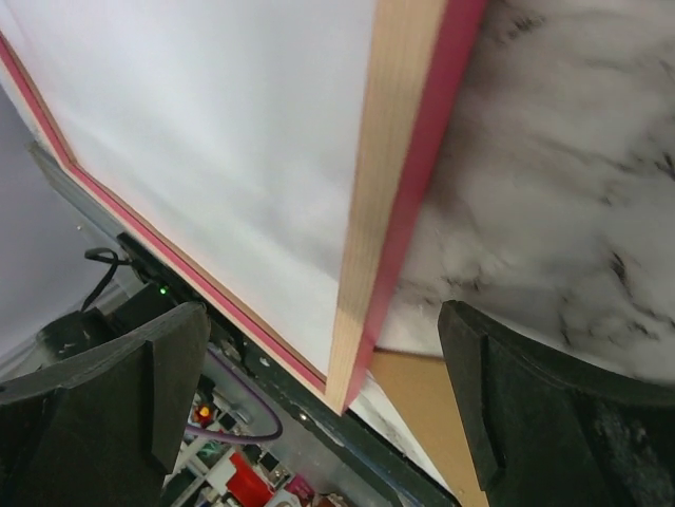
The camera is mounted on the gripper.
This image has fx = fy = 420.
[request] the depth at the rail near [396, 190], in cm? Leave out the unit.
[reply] 11
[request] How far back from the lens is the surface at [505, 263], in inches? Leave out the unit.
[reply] 5
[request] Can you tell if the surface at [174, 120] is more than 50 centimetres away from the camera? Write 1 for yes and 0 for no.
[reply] 0
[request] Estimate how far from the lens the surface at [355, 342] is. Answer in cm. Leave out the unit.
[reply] 18
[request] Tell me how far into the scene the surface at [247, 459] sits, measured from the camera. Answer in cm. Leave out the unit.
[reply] 96
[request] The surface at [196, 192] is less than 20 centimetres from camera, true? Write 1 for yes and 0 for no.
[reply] 0
